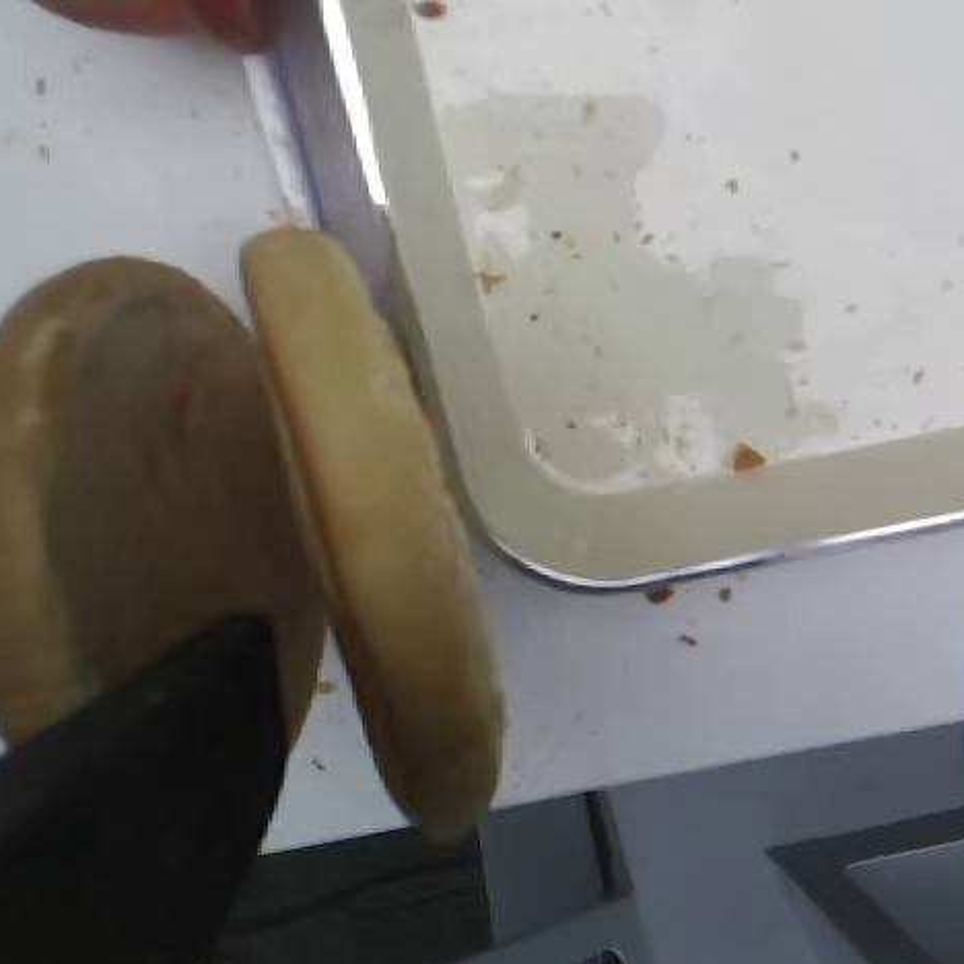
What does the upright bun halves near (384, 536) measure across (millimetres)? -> 17 mm
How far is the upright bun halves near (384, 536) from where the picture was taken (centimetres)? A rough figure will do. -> 11 cm
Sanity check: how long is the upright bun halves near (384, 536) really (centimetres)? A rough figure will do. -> 8 cm
